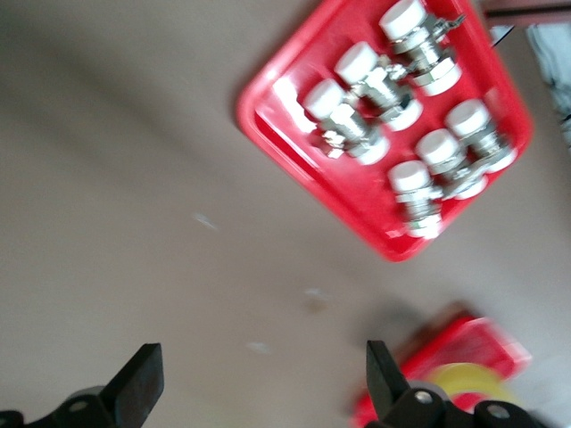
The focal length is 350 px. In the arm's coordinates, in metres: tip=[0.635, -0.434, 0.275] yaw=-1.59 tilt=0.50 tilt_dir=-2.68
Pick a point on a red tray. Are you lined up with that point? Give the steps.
Red tray: pixel (355, 191)
Spot straight below the gripper: (217, 154)
Error right in the image ≈ 0.174 m
Error up in the image ≈ -0.070 m
Image right, in the arm's axes = (cos(yaw), sin(yaw)) = (cos(-1.59), sin(-1.59)) = (-0.019, -1.000)
Image up, in the arm's axes = (-sin(yaw), cos(yaw)) = (1.000, -0.019)
Move = error right × image right + error up × image up = 0.174 × (-0.019, -1.000) + (-0.070) × (1.000, -0.019) = (-0.073, -0.173) m
Target = tip + move = (0.635, -0.434) + (-0.073, -0.173) = (0.562, -0.607) m
Length of the move = √((-0.073)² + (-0.173)²) = 0.188 m
Lined up (within 0.02 m)? 0.188 ≥ 0.02, so no
